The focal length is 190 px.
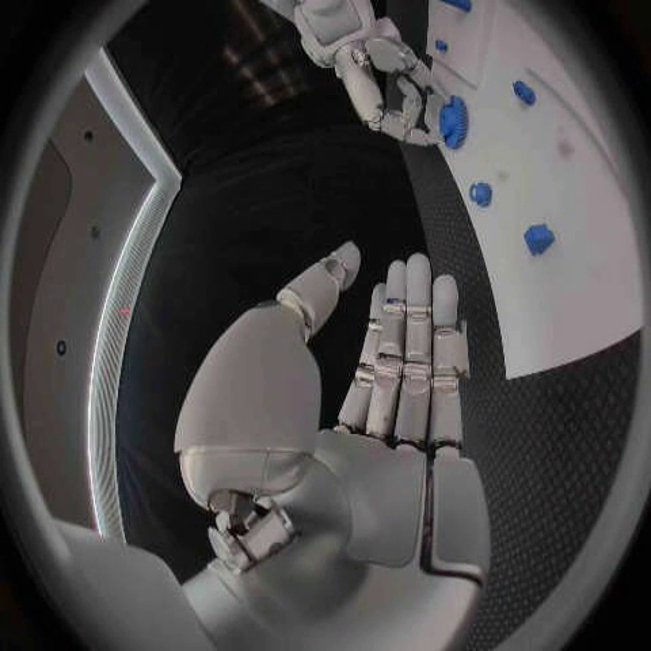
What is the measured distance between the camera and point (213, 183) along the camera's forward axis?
3.838ft

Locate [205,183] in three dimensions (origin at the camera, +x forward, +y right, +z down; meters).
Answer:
(1.201, -1.074, -0.990)

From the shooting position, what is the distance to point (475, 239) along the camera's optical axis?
0.598ft

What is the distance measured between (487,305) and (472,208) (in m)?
0.100

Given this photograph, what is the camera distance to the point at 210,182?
1186 millimetres

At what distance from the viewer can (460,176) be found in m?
0.183

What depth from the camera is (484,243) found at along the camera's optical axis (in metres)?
0.158

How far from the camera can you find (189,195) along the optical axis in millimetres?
1203

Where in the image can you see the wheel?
(452, 122)

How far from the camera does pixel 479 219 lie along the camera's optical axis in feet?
0.529

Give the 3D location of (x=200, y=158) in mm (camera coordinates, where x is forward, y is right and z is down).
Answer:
(1195, -1214, -1267)

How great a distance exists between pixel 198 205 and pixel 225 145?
52.7cm

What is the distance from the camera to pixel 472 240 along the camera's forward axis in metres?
0.189
